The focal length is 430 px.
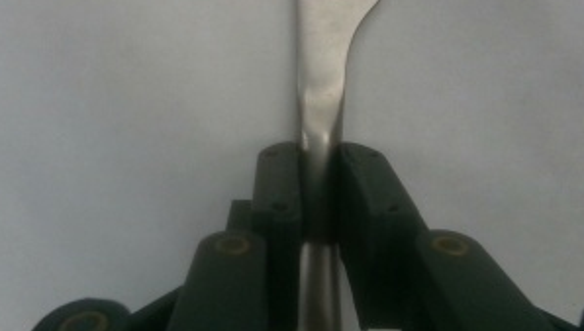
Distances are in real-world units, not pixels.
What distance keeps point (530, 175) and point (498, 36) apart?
37 mm

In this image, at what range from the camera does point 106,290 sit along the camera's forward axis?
4.48 inches

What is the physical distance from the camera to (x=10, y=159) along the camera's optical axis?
109 millimetres

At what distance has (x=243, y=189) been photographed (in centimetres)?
11.1

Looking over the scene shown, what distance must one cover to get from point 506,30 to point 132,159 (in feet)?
0.330

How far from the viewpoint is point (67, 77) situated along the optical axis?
4.19 inches

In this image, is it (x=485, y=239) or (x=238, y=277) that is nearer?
(x=238, y=277)

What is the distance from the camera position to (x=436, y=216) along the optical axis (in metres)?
0.112

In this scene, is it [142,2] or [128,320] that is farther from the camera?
[142,2]

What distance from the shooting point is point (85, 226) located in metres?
0.111

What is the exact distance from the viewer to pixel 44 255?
0.368 feet

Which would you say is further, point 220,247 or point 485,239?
point 485,239

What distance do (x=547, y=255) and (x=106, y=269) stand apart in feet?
0.381

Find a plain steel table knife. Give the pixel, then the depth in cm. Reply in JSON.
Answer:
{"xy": [326, 59], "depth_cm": 9.0}

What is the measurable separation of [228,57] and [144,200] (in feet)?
0.142

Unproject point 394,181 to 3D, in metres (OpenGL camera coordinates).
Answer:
(0.019, -0.003, -0.080)

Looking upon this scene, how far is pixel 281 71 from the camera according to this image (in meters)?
0.105

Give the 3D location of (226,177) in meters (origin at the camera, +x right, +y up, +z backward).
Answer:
(-0.017, -0.003, -0.110)
